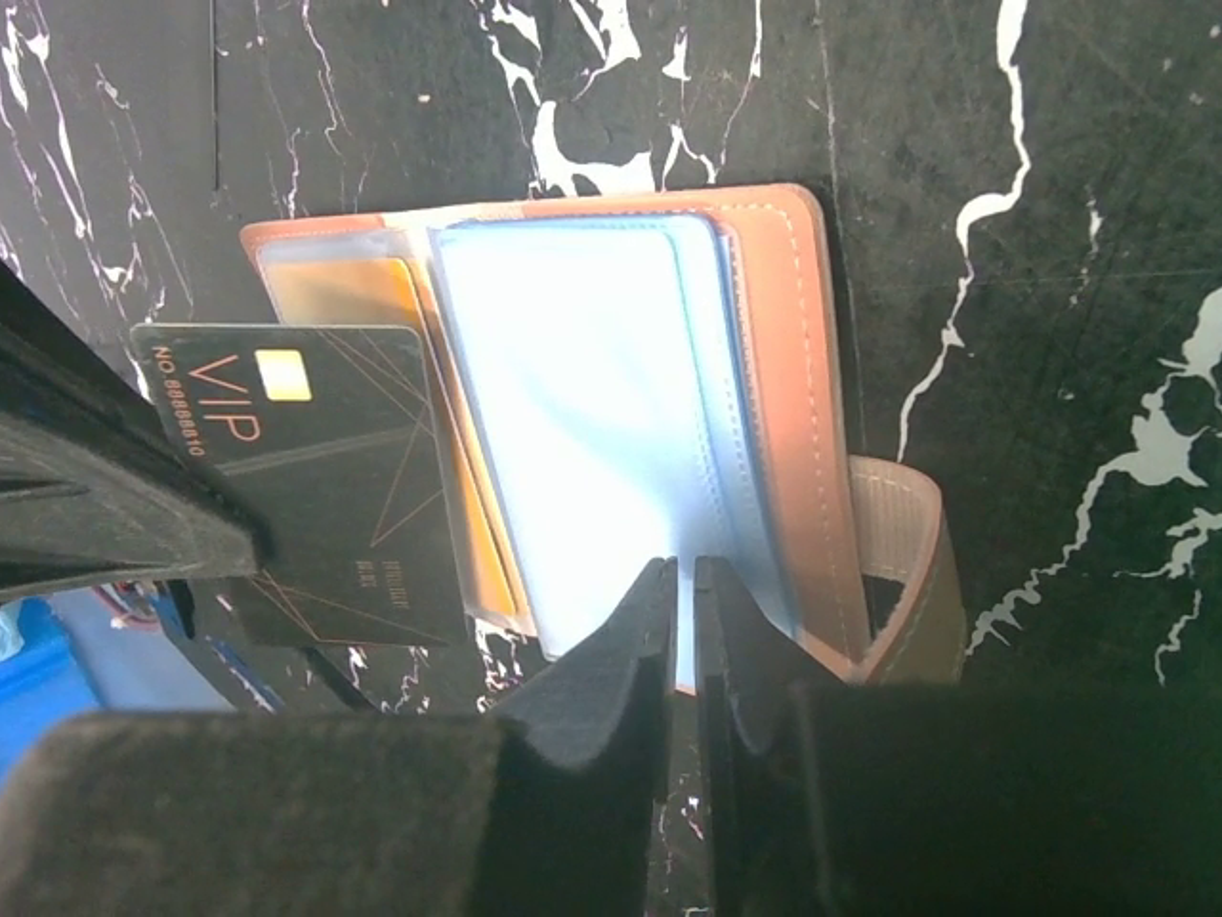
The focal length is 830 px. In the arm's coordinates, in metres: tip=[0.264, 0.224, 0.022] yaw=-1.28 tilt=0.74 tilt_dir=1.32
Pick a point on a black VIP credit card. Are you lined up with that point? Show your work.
Black VIP credit card: at (293, 405)
Where the gripper would land if it went straight down: (721, 545)
Offset right in the picture ≈ -0.080 m
Offset up in the picture ≈ 0.019 m
Picture right, in the arm's axes = (cos(yaw), sin(yaw)) = (cos(-1.28), sin(-1.28)) = (0.287, -0.958)
Picture up, in the arm's axes = (-sin(yaw), cos(yaw)) = (0.958, 0.287)
Move = offset right · picture right + offset up · picture up = -0.080 · (0.287, -0.958) + 0.019 · (0.958, 0.287) = (-0.005, 0.082) m
Goal = tip + move = (0.264, 0.224) + (-0.005, 0.082) = (0.259, 0.306) m
Distance to move = √((-0.005)² + 0.082²) = 0.082 m
Lined up (within 0.02 m)? 0.082 ≥ 0.02, so no
